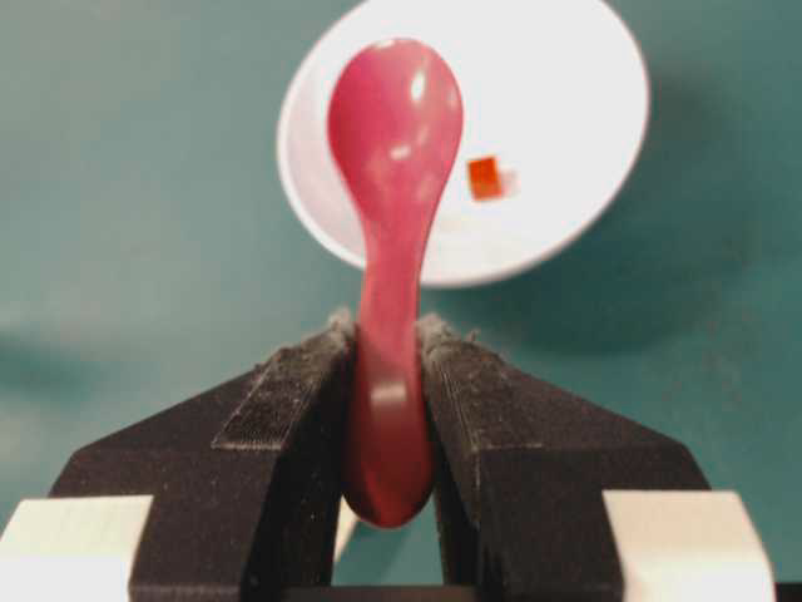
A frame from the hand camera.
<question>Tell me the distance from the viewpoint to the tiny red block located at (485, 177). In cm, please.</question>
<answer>37.5 cm</answer>
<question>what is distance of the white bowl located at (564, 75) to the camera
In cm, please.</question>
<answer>36.6 cm</answer>
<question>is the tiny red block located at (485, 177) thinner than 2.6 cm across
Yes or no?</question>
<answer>Yes</answer>
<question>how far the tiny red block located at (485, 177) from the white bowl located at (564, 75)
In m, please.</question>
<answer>0.057 m</answer>
